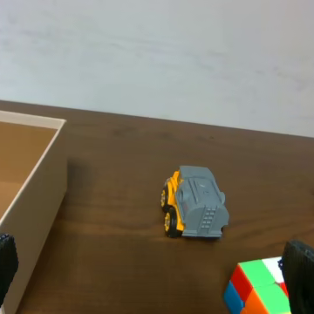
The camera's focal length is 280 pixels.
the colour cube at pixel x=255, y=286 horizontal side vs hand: right
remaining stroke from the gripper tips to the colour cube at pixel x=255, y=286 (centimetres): 10
